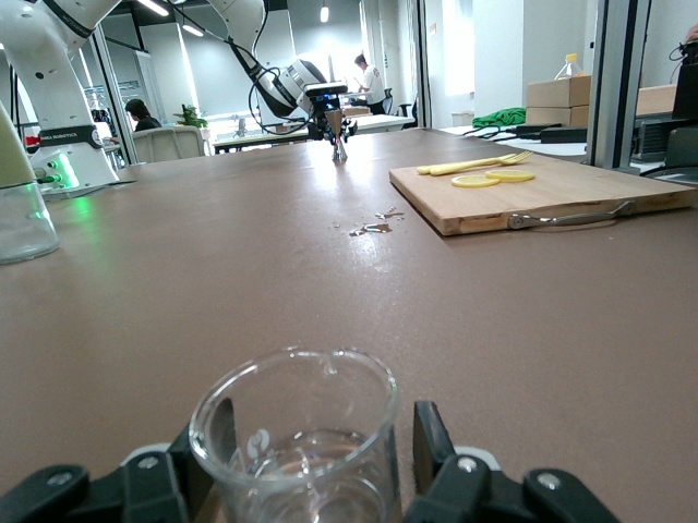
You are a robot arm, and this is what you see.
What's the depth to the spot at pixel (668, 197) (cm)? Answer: about 38.1 centimeters
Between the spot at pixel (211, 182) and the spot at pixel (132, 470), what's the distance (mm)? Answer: about 885 millimeters
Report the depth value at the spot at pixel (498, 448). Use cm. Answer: about 15.2 centimeters
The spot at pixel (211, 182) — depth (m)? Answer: about 0.923 meters
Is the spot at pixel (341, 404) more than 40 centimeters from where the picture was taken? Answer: no
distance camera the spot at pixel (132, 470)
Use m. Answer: about 0.107 meters
